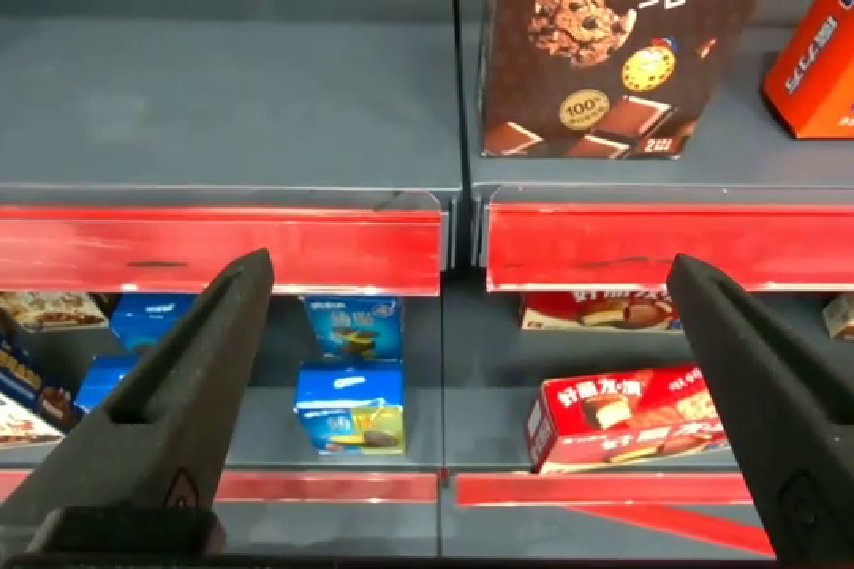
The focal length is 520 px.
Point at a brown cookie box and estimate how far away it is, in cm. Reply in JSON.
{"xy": [614, 71], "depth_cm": 20.3}
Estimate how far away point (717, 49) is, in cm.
19.4
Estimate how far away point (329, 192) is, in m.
0.24
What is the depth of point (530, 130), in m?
0.23
